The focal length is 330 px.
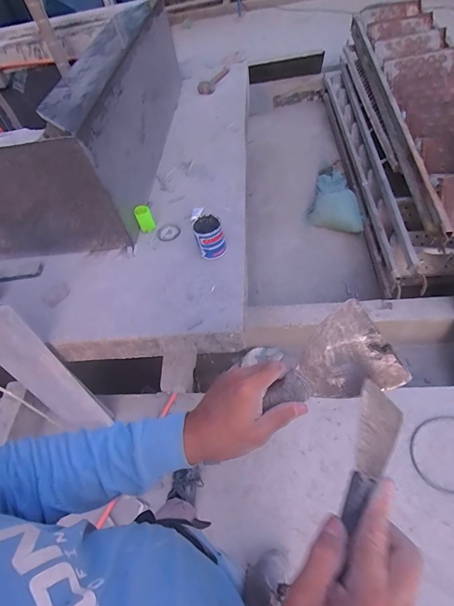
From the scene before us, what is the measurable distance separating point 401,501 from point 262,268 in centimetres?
140.4

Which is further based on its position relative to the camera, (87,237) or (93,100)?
(87,237)

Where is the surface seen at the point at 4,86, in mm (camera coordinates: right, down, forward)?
(-1451, -1413, 2145)

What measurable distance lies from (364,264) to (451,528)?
1.384 metres

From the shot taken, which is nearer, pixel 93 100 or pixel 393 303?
pixel 93 100

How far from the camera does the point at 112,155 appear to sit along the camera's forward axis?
45.65 inches

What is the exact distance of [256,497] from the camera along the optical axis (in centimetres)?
128.6

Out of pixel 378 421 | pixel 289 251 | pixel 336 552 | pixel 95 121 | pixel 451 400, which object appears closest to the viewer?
pixel 336 552

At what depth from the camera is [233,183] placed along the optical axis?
1435mm

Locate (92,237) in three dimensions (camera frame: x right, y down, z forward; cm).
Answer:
(-52.4, -25.5, 128.4)

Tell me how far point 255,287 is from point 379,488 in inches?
73.86

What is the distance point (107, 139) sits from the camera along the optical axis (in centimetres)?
111.7

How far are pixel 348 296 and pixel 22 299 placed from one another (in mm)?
1697

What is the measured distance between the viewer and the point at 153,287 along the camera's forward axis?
114.4 cm

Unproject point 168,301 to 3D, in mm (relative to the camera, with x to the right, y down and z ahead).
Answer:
(-196, -4, 1104)

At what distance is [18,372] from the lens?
1.209 m

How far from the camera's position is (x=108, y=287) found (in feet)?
3.874

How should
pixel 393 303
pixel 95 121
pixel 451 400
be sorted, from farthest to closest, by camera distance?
pixel 393 303, pixel 451 400, pixel 95 121

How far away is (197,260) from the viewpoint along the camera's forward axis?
1192mm

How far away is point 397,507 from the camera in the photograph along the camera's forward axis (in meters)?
1.192

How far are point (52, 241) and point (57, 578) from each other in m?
1.333

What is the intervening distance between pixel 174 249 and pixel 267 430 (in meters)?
1.006

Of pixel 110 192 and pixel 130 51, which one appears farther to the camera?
pixel 130 51
